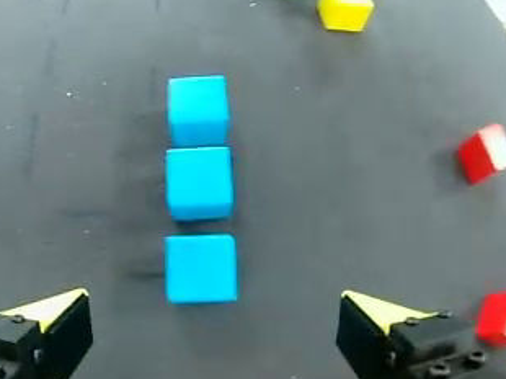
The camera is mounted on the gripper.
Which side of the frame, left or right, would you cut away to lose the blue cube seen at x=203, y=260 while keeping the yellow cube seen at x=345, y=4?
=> left
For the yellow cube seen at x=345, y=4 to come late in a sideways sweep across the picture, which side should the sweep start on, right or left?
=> left
